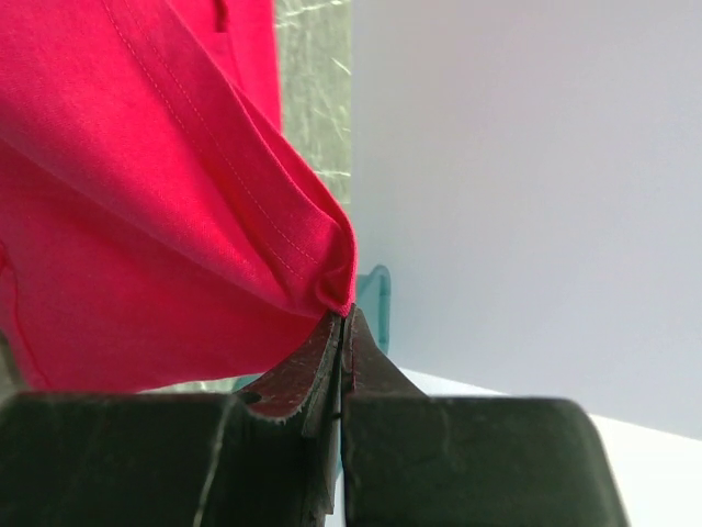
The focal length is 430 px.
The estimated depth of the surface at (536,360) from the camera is 71 cm.
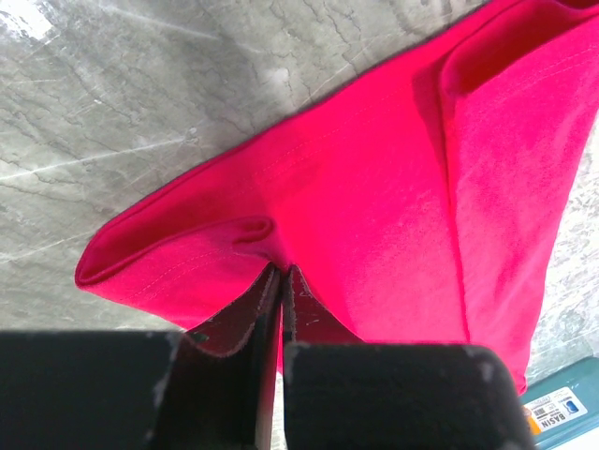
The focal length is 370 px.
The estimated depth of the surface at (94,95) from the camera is 12 cm.
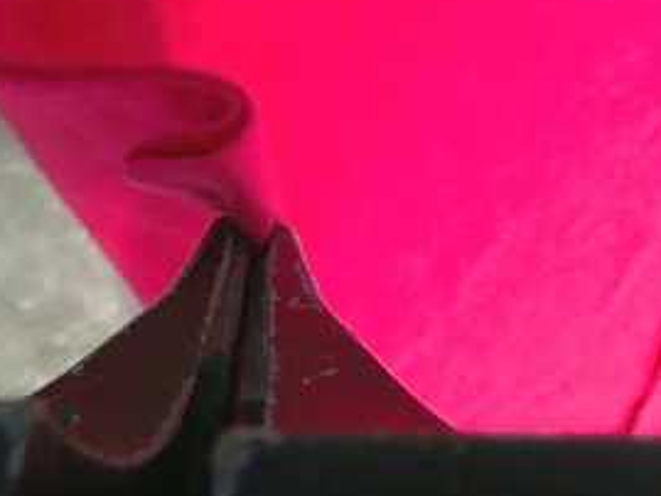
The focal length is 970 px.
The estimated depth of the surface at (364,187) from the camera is 24 cm.
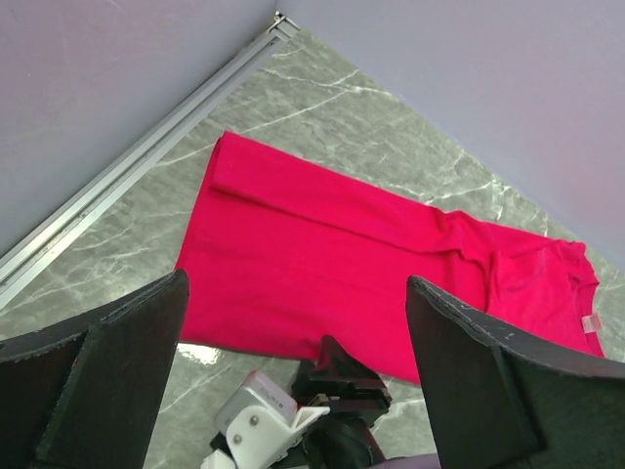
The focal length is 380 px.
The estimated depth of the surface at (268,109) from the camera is 53 cm.
